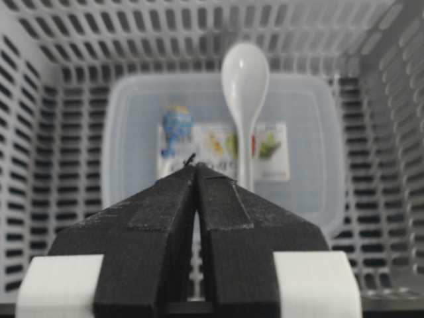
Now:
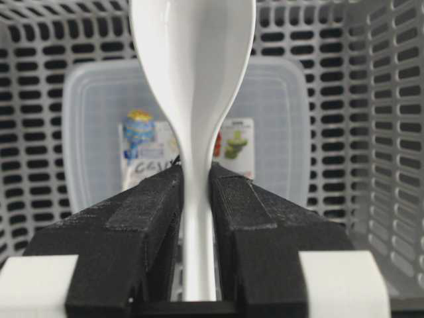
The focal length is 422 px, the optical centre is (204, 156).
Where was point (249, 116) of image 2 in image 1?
[281, 122]
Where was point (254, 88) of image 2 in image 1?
[285, 99]
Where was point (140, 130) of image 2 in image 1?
[180, 122]
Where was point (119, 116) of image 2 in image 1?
[159, 121]
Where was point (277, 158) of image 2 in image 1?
[311, 161]
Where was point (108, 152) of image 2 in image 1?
[146, 153]
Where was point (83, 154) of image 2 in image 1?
[121, 155]
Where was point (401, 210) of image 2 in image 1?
out of view
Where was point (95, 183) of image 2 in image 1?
[130, 182]
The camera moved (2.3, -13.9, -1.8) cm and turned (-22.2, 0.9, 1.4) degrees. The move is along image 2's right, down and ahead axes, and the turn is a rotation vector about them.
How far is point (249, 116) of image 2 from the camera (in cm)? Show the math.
Match in image 1: (281, 122)
Lens distortion: small
With the camera's turn undone = (281, 122) rotated by (22.2, -0.9, -1.4) degrees = (280, -59)
Shift in y = -59 - 116 = -175 px
Pixels from centre = -59 - 156 = -215 px
Depth = (focal length · move down - pixels from centre · move ahead) / shift = (422 · (-13.9) - (-215) · (-1.8)) / (-175) = (-5865.8 - 387) / (-175) = -6252.8 / (-175) = 35.7 cm
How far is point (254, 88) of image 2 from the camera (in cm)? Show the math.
Match in image 1: (285, 99)
Lens distortion: small
With the camera's turn undone = (285, 99) rotated by (22.2, -0.9, -1.4) degrees = (285, -88)
Shift in y = -88 - 88 = -176 px
Pixels from centre = -88 - 156 = -244 px
Depth = (focal length · move down - pixels from centre · move ahead) / shift = (422 · (-13.9) - (-244) · (-1.8)) / (-176) = (-5865.8 - 439.2) / (-176) = -6305 / (-176) = 35.8 cm
